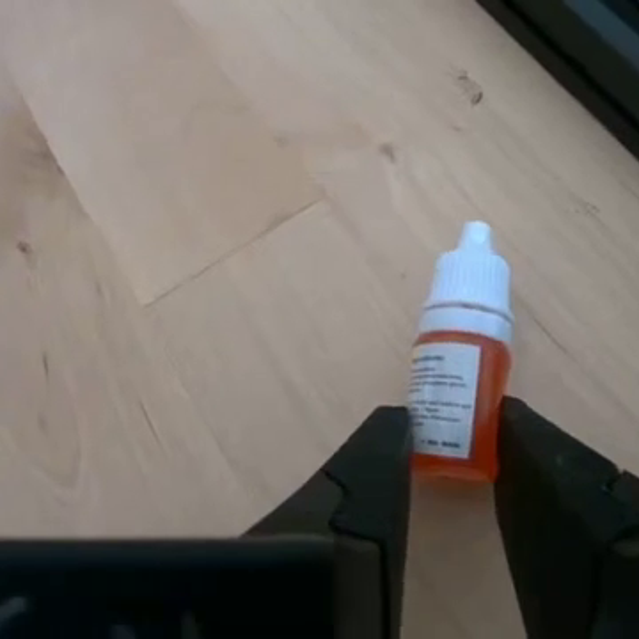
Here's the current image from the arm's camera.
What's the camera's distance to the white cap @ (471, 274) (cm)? Around 10.8 centimeters
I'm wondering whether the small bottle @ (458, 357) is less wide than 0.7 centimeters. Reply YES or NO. NO
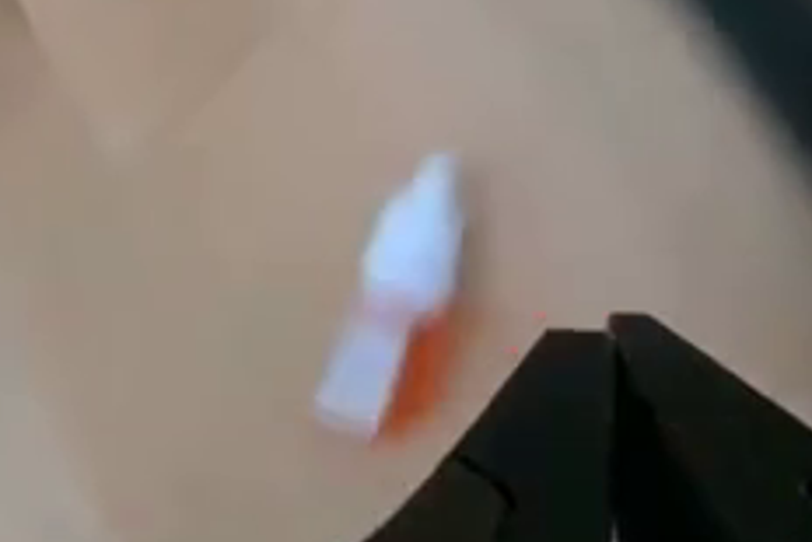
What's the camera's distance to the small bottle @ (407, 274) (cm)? Around 19.9 centimeters
